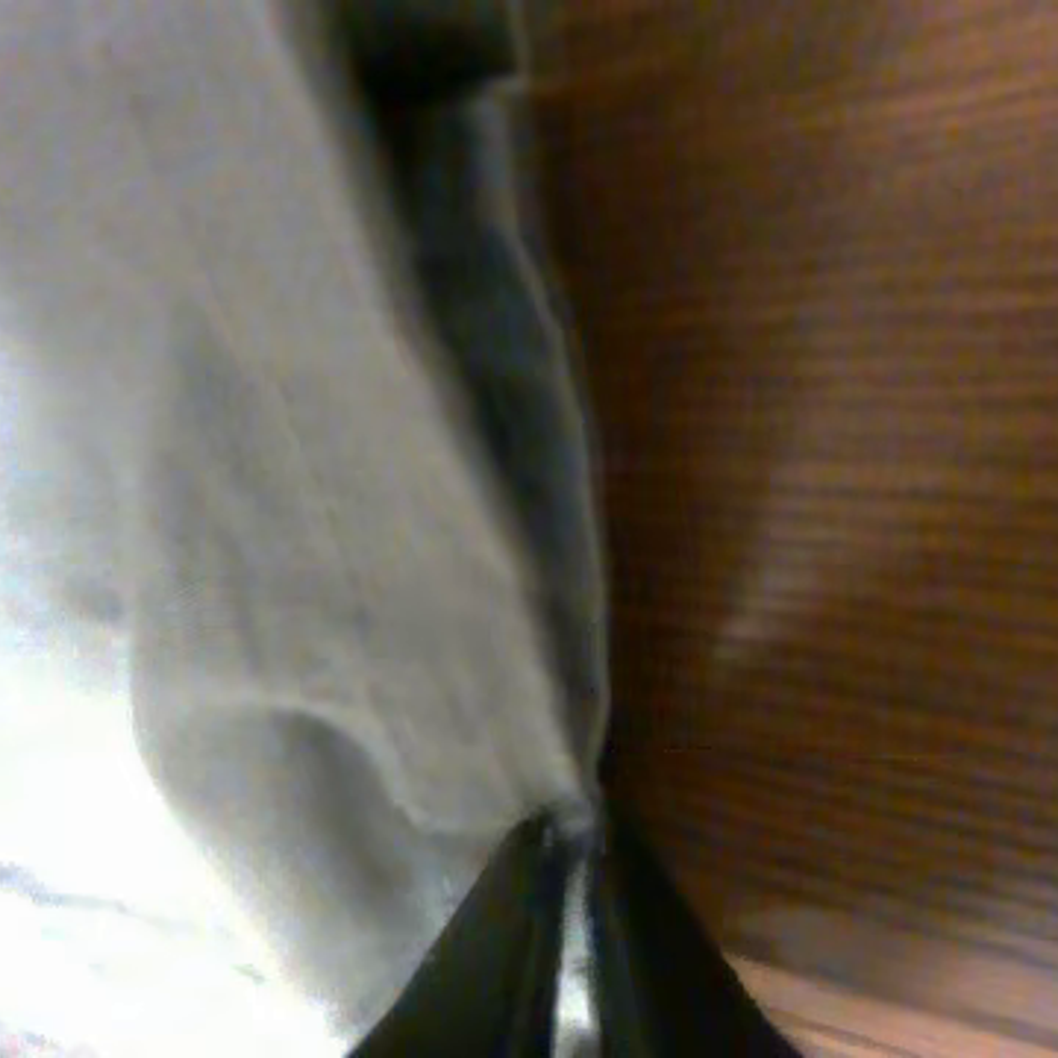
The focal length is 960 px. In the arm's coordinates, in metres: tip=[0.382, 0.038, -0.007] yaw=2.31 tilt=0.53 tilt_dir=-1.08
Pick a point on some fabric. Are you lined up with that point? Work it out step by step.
Fabric: pixel (121, 645)
Spot straight below the gripper: (589, 855)
Error right in the image: about -0.061 m
Error up in the image: about 0.013 m
Image right, in the arm's axes = (cos(yaw), sin(yaw)) = (cos(2.31), sin(2.31)) = (-0.674, 0.739)
Image up, in the arm's axes = (-sin(yaw), cos(yaw)) = (-0.739, -0.674)
Move = error right * image right + error up * image up = -0.061 * (-0.674, 0.739) + 0.013 * (-0.739, -0.674) = (0.032, -0.054) m
New position = tip + move = (0.382, 0.038) + (0.032, -0.054) = (0.414, -0.016) m
Length of the move = sqrt(0.032^2 + (-0.054)^2) = 0.063 m
Lined up (within 0.02 m)? 0.063 >= 0.02, so no
